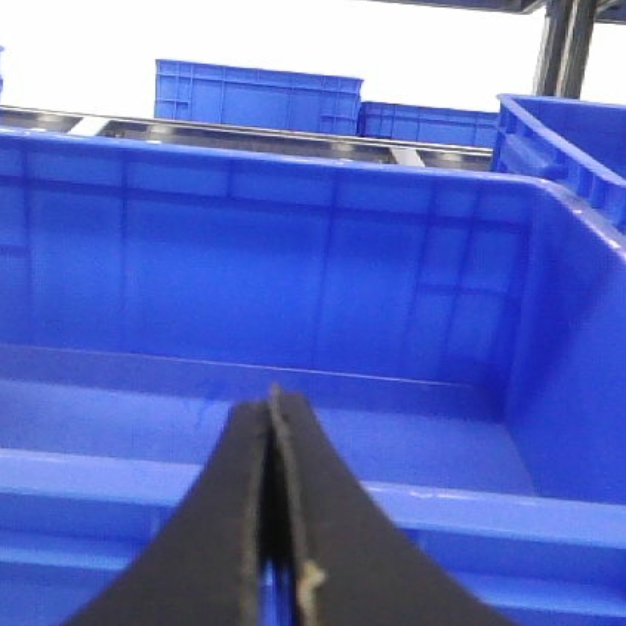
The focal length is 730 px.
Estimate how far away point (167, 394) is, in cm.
49.1
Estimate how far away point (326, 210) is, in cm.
48.4
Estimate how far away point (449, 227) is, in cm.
48.9
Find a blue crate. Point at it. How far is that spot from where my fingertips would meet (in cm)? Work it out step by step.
Where the fingertips would meet: at (275, 453), depth ~ 11.7 cm
Blue crate: at (193, 92), depth ~ 152.0 cm
Ahead = object depth - fingertip depth = 152.0 - 11.7 = 140.3 cm
Right of the fingertips ~ -13.5 cm
Down from the fingertips ~ -36.8 cm
Straight-line distance = sqrt(ahead**2 + right**2 + down**2) = sqrt(140.3**2 + (-13.5)**2 + (-36.8)**2) = 145.7 cm
